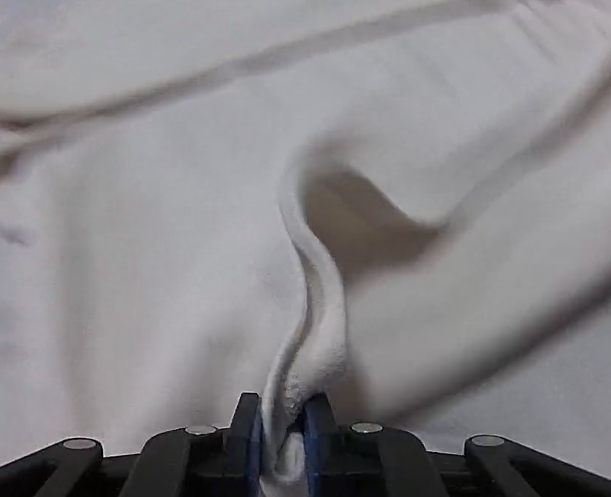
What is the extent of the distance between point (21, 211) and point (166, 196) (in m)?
0.080

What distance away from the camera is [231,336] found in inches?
7.70

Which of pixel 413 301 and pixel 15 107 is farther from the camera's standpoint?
pixel 15 107

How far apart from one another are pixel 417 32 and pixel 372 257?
191 millimetres

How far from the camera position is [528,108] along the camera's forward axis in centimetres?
27.0

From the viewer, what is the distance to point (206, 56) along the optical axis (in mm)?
324

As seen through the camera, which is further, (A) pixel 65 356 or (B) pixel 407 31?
(B) pixel 407 31

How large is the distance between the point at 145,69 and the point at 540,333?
0.880 ft

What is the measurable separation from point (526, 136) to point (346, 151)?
8.8 cm

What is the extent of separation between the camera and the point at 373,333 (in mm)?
186

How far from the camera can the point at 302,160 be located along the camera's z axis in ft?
0.838

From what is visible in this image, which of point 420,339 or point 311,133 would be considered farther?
point 311,133

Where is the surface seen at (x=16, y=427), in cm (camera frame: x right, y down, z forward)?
(-11.5, 7.0, 19.1)

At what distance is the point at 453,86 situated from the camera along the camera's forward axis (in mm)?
290

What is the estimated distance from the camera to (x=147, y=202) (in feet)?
0.831

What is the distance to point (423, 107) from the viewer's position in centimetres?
28.0

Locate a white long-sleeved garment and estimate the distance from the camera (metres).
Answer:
(150,238), 0.239 metres

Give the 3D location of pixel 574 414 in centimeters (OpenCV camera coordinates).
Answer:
(9.8, 5.9, 17.8)
